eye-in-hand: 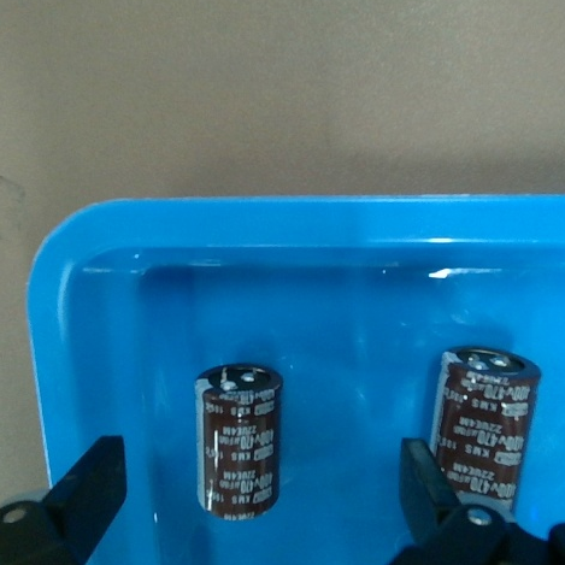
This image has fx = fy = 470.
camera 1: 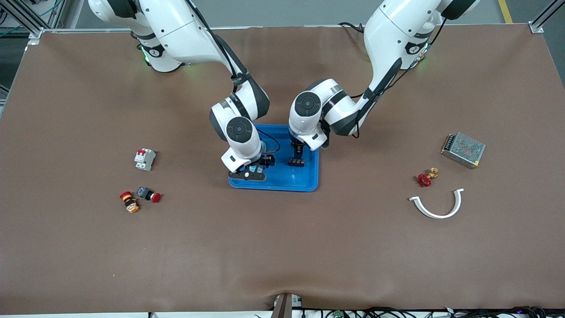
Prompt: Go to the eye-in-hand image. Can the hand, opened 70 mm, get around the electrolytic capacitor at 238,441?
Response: yes

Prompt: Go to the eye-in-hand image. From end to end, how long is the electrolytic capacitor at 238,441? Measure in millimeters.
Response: 53 mm

